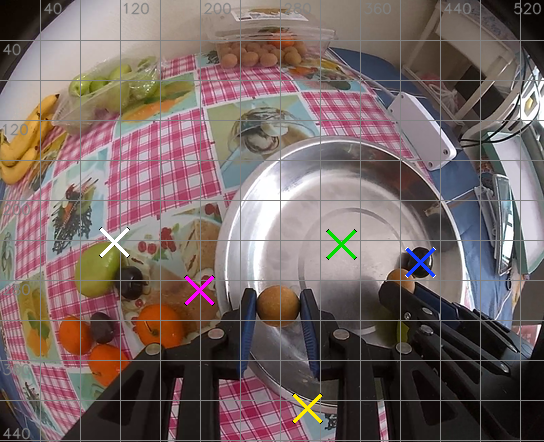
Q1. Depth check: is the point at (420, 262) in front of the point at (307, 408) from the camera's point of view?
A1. nope

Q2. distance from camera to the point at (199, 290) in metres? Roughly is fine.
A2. 0.16 metres

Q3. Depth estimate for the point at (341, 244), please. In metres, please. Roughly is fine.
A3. 0.18 metres

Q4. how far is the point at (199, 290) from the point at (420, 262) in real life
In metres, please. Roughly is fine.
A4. 0.20 metres

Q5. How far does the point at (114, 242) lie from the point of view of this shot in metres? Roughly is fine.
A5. 0.16 metres

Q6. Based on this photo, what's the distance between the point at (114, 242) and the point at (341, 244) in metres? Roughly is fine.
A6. 0.21 metres

